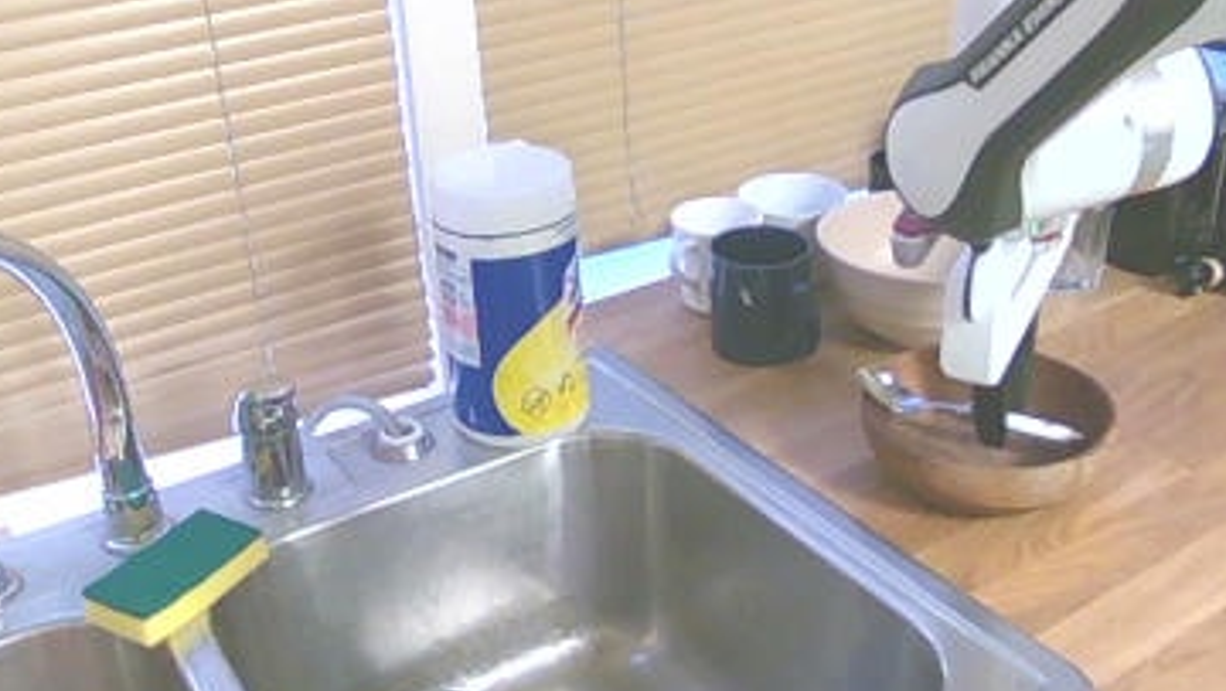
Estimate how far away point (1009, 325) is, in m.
0.836
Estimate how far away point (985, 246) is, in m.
0.806
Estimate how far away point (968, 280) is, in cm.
79.6
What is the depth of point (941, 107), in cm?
69.2
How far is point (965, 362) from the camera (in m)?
0.825
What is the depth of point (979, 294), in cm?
80.7
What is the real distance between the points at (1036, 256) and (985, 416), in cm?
11.6
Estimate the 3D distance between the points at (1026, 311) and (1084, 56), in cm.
30.9
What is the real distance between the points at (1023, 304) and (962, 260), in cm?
6.8
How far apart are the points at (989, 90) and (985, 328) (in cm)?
20.3
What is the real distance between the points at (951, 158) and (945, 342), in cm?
17.7
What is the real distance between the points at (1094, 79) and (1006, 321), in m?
0.259
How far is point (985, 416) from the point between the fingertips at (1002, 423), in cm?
4.7
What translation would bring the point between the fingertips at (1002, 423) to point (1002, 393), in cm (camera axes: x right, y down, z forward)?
-1.9, -2.8, -6.1
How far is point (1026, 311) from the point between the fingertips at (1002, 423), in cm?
11.7
